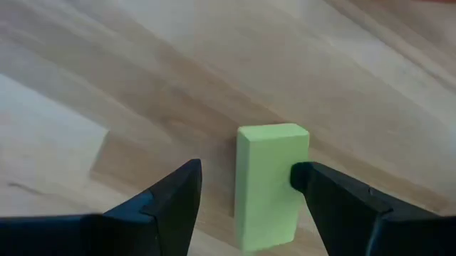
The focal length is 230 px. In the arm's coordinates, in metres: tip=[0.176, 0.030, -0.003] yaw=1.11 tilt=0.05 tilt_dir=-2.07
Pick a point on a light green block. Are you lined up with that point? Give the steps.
Light green block: at (271, 185)
Where the gripper would land: (256, 168)
Offset right in the image ≈ 0.007 m
Offset up in the image ≈ -0.008 m
Image right, in the arm's axes = (cos(yaw), sin(yaw)) = (cos(1.11), sin(1.11)) = (0.445, 0.896)
Image up, in the arm's axes = (-sin(yaw), cos(yaw)) = (-0.896, 0.445)
Move = offset right × image right + offset up × image up = 0.007 × (0.445, 0.896) + (-0.008) × (-0.896, 0.445) = (0.010, 0.003) m
Target = tip + move = (0.176, 0.030) + (0.010, 0.003) = (0.186, 0.033) m
Length of the move = √(0.010² + 0.003²) = 0.010 m
Lined up (within 0.02 m)? 0.010 < 0.02, so yes
